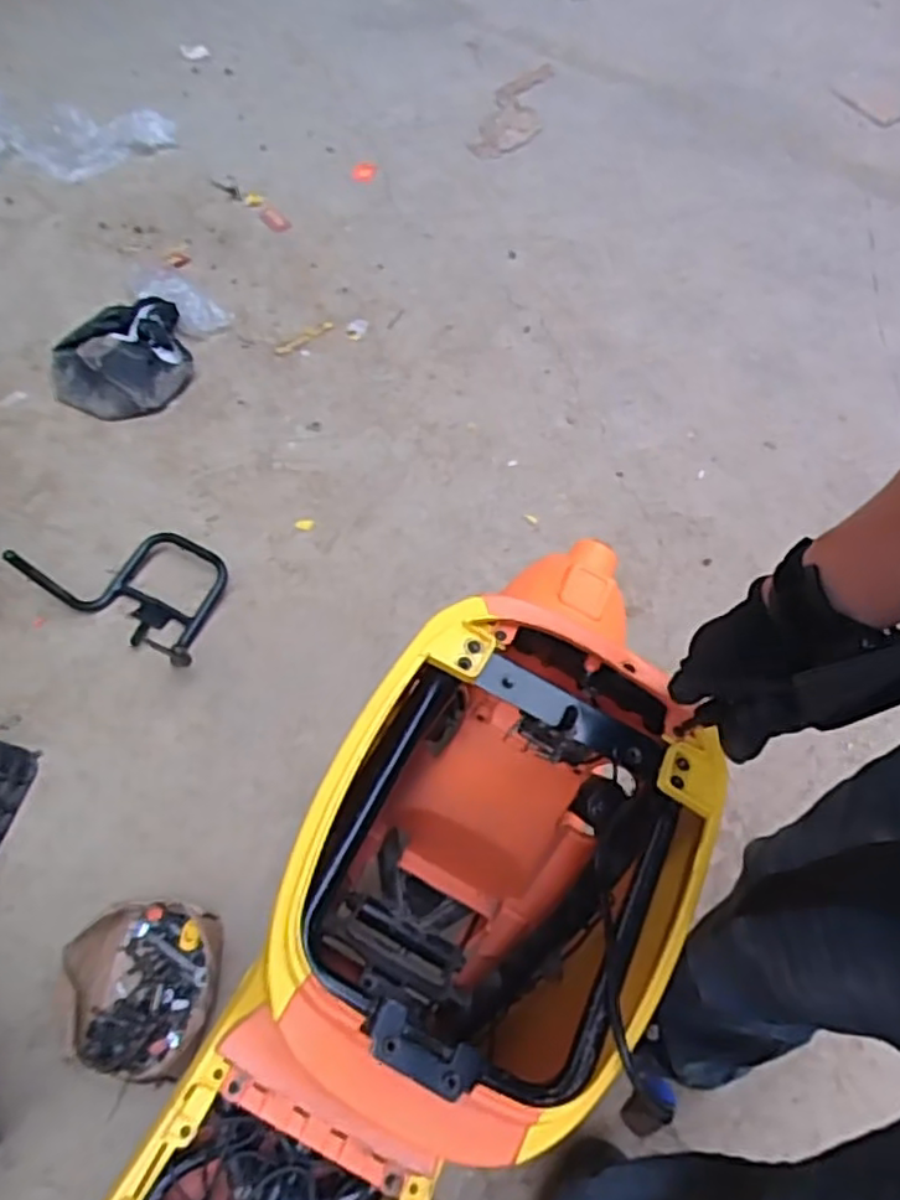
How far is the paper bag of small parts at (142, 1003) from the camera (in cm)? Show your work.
Edge pixels: (142, 901), (142, 1084)
Real size ≈ 22.7 cm
Apparent size = 1084 - 901 = 183 px
Focal length ≈ 780 px
Distance = focal length * real size / apparent size = 780 * 22.7 / 183 = 96.8 cm
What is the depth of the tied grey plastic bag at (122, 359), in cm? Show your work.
Edge pixels: (51, 360), (193, 360)
Real size ≈ 28.9 cm
Apparent size = 193 - 51 = 142 px
Distance = focal length * real size / apparent size = 780 * 28.9 / 142 = 158.7 cm
